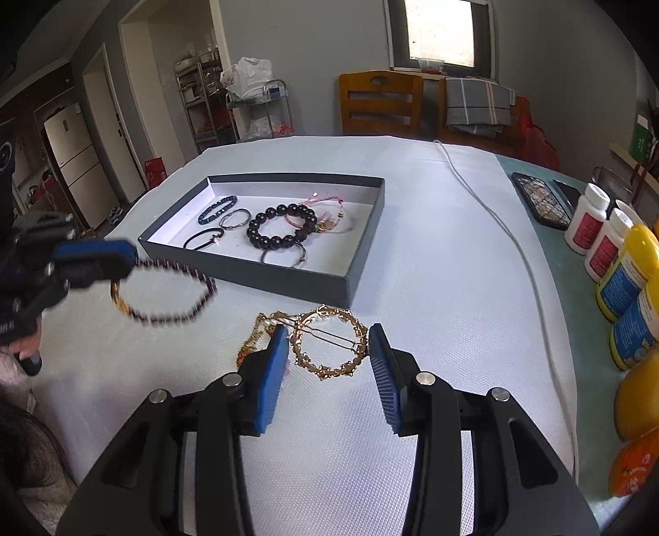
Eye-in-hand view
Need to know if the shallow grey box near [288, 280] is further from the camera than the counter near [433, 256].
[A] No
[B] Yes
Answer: [A]
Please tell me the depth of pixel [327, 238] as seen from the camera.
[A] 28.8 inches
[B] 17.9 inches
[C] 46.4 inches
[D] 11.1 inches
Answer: [D]
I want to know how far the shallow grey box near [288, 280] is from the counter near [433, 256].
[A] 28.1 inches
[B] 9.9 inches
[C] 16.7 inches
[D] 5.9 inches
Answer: [D]
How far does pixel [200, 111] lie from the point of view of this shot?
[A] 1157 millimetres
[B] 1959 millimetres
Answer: [B]
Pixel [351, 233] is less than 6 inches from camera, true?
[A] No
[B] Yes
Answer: [A]
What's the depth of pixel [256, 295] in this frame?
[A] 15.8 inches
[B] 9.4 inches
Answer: [B]
